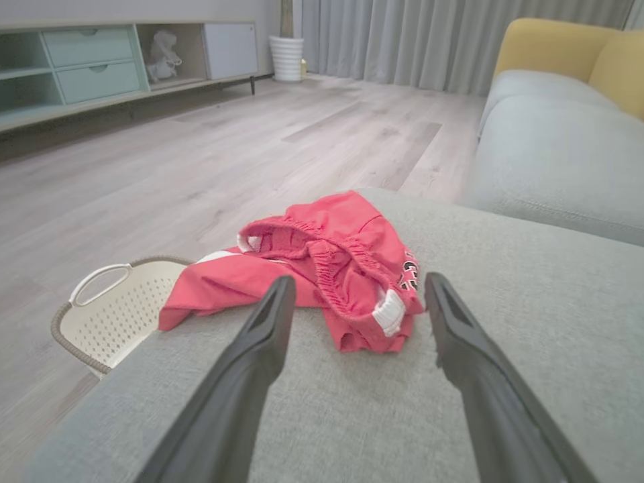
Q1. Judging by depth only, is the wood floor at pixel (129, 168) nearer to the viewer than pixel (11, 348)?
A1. Nope

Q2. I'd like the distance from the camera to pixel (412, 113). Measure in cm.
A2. 242.4

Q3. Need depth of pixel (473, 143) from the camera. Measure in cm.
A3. 189.7

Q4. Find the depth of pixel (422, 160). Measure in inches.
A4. 63.3

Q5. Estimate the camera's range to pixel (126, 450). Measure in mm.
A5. 190

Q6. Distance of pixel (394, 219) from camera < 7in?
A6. Nope

